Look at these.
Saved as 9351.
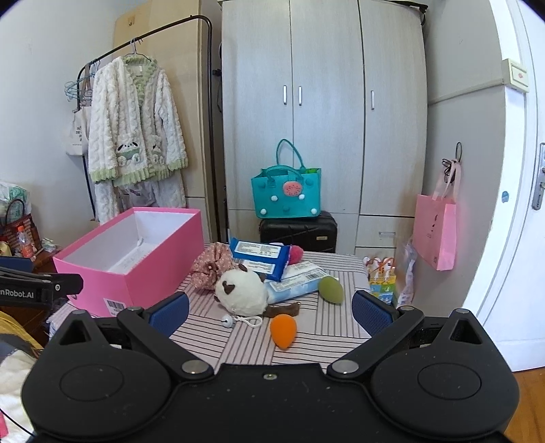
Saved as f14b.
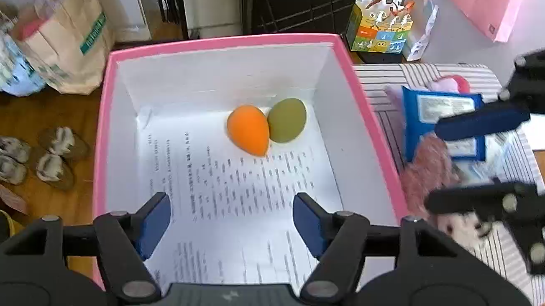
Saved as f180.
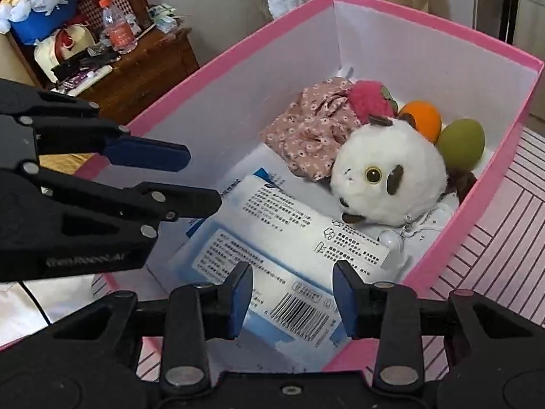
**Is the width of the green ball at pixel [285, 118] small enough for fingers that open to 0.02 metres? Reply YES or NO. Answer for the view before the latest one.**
NO

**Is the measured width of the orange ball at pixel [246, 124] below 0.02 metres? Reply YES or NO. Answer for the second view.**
NO

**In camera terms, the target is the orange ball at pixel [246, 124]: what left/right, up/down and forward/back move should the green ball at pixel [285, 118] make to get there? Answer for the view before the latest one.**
left by 0.039 metres / down by 0.005 metres / back by 0.004 metres

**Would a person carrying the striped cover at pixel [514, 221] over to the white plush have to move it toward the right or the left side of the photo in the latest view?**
left

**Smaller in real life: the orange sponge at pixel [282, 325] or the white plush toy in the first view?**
the orange sponge

